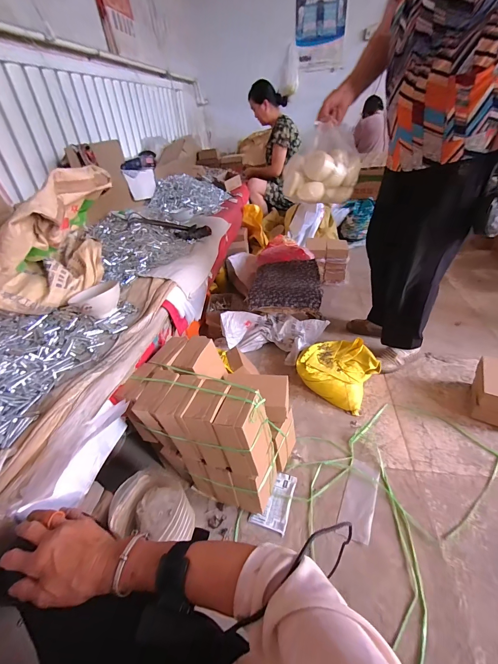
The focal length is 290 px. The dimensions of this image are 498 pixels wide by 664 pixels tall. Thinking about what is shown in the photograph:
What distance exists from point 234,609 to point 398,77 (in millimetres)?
1176

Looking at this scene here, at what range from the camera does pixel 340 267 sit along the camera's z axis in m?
1.755

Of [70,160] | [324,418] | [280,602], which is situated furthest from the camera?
[70,160]

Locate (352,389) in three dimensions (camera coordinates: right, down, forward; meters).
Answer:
(0.371, 0.206, 1.042)

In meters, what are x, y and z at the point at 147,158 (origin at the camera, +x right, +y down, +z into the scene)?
(-0.654, -1.118, 1.873)

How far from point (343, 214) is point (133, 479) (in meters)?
2.232

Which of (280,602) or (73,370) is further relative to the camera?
(73,370)

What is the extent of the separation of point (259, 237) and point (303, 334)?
1022 millimetres

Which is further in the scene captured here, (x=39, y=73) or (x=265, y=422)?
(x=39, y=73)

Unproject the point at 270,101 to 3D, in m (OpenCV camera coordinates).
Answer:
(0.156, -1.711, 2.156)

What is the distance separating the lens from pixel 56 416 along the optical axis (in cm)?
56.1

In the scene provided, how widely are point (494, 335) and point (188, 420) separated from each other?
1.411m

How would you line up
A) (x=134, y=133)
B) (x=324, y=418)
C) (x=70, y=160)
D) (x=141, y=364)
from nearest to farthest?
(x=141, y=364) → (x=324, y=418) → (x=70, y=160) → (x=134, y=133)

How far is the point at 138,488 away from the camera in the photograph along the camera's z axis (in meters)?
0.736

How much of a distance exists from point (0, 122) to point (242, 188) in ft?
4.767

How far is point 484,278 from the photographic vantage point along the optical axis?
6.305ft

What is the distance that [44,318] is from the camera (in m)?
0.876

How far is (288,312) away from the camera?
1.203 metres

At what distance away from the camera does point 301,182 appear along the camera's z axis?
89.2 centimetres

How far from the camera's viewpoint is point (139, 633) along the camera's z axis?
0.329 meters

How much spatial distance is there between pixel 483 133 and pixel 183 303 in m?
0.951

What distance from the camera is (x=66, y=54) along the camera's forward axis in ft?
4.727

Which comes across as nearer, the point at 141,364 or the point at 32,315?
the point at 141,364
